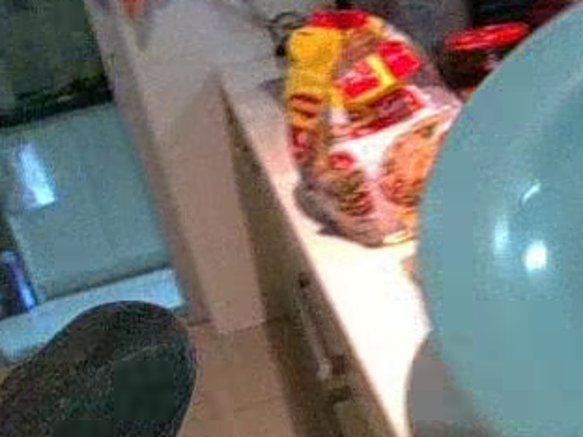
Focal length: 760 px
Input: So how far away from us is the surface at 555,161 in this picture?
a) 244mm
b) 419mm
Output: a) 244mm
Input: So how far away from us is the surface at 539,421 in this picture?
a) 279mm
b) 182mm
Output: b) 182mm
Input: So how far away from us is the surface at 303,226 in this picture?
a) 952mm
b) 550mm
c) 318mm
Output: b) 550mm
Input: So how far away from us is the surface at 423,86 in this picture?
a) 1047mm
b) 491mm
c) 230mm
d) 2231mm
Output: b) 491mm
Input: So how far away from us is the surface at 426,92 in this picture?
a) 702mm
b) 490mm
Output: b) 490mm
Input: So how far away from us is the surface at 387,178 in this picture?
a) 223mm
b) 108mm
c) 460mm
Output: c) 460mm
